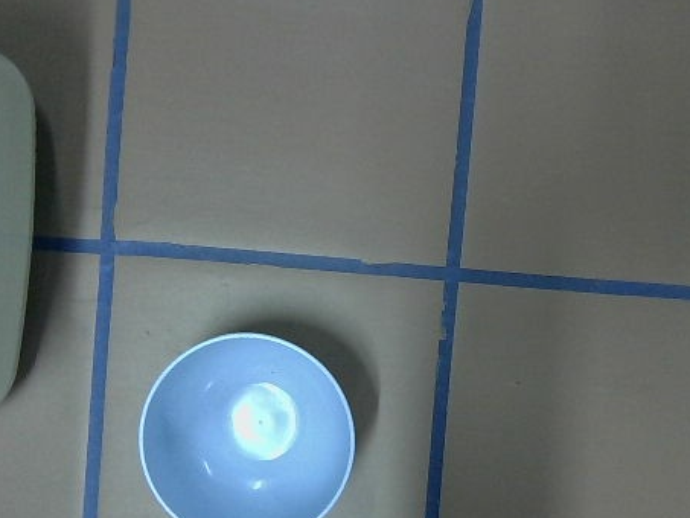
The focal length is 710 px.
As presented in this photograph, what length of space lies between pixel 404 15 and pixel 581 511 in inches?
14.44

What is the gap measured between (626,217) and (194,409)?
32.4 cm

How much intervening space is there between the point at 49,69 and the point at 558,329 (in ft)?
1.29

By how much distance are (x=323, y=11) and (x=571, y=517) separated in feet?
1.29

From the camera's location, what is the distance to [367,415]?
0.49 meters

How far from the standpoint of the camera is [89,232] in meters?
0.50

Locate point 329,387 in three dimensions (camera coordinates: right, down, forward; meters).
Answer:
(-0.010, 0.087, 0.474)

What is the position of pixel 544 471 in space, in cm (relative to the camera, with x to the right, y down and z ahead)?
(14.1, 15.0, 48.5)

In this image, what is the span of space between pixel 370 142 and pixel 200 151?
11.8 centimetres

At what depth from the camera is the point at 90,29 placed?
502 mm

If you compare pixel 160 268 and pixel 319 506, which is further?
pixel 160 268

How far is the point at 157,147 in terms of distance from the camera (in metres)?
0.50

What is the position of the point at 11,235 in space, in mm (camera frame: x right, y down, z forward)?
(-199, -14, 435)

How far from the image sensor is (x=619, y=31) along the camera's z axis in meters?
0.48

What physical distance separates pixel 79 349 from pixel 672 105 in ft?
1.46

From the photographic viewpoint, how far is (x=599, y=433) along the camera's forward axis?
48.3 cm

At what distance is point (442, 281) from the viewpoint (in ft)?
1.61

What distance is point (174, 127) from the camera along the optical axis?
0.50 m

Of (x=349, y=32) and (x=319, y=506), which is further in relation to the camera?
(x=349, y=32)

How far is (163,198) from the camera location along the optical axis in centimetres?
49.9
